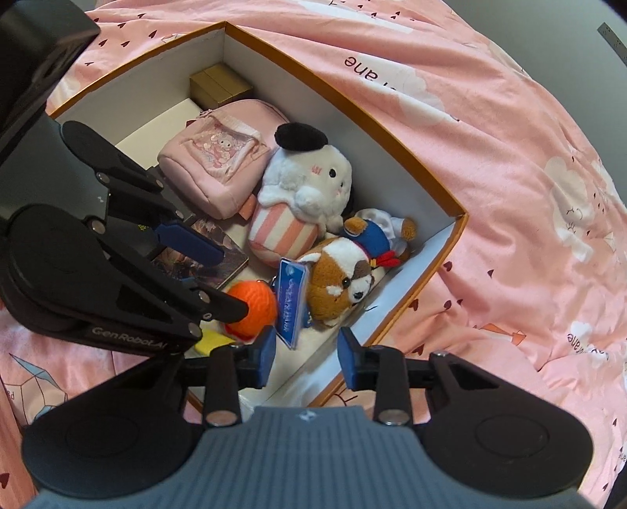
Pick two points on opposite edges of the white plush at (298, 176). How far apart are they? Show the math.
Physical size ≈ 7.2 cm
Edge pixels: (270, 162), (347, 201)
Size in the image = √((347 - 270)² + (201 - 162)²) = 86 px
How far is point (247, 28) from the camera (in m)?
0.31
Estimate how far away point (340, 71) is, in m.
0.32
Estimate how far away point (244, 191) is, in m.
0.24
